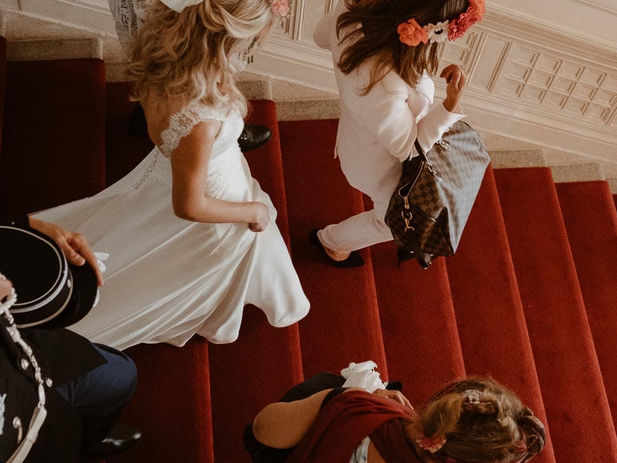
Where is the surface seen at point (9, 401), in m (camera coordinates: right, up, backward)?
(-0.65, -0.37, -1.60)

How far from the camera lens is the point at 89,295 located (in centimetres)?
194

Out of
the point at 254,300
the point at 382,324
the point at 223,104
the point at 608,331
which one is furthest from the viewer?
the point at 608,331

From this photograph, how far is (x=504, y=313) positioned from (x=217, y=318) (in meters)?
1.52

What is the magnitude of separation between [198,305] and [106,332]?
356 millimetres

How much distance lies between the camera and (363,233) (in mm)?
3224

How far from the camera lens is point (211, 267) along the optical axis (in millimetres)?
2723

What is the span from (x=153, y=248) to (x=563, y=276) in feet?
7.61

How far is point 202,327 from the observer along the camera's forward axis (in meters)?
2.96

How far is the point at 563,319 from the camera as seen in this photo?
3.95 metres

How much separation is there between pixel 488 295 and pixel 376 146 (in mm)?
1231

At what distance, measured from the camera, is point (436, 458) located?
6.35ft

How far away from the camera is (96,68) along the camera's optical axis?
11.1 ft

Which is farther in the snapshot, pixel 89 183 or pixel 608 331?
pixel 608 331

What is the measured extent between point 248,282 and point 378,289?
892mm

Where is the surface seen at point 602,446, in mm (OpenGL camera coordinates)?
(1331, -970, -3706)

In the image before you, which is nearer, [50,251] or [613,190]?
[50,251]

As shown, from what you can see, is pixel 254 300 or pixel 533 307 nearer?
pixel 254 300

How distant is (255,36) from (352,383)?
1.10m

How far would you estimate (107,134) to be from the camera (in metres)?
3.35

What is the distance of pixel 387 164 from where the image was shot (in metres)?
2.93

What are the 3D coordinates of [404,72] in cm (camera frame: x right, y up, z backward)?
(33, 56, -263)

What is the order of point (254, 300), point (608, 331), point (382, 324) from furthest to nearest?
point (608, 331) → point (382, 324) → point (254, 300)
